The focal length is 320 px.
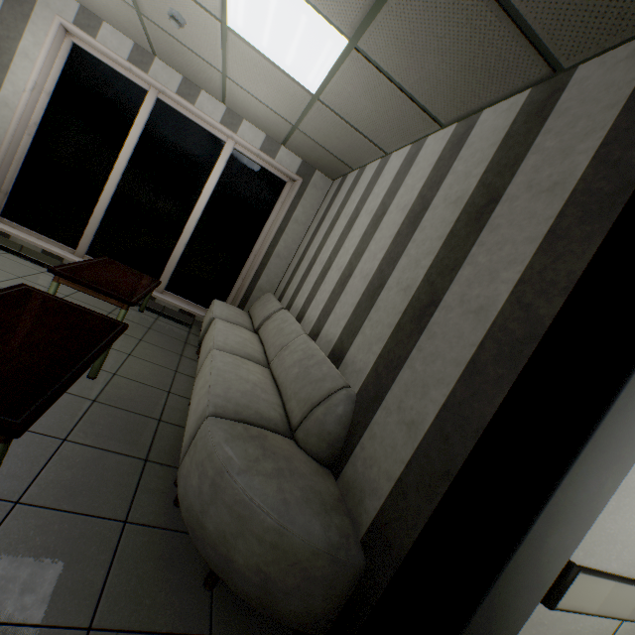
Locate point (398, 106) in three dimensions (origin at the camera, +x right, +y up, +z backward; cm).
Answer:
(70, 182, -274)

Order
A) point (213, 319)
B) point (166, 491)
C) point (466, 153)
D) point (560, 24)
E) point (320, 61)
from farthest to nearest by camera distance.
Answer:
point (213, 319)
point (320, 61)
point (466, 153)
point (166, 491)
point (560, 24)

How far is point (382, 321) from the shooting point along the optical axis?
2.26 m

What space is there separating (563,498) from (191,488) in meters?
1.66

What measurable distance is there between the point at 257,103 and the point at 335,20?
222cm

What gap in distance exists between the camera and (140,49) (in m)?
4.34

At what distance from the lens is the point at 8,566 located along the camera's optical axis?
4.28ft

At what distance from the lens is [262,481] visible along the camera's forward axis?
1.60m

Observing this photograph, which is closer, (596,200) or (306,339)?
(596,200)

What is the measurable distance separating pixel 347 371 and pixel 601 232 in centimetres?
162

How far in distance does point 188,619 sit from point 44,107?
6.00m

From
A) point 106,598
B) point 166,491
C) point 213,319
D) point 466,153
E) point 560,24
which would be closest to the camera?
point 106,598

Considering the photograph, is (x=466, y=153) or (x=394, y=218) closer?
(x=466, y=153)

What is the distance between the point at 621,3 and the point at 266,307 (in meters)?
4.17

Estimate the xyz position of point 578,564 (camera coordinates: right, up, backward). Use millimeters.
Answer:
(981, -925, -1191)

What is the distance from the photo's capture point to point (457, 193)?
84.4 inches

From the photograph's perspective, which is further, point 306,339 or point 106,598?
point 306,339

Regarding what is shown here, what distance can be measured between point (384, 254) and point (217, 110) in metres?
3.90

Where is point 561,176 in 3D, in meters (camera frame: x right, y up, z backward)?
(1.14, 0.66, -1.49)

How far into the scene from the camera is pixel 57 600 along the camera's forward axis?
1.28 meters

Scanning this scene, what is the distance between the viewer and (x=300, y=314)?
392 centimetres

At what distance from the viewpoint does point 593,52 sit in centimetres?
159

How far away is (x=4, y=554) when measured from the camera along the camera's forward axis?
1.33 metres
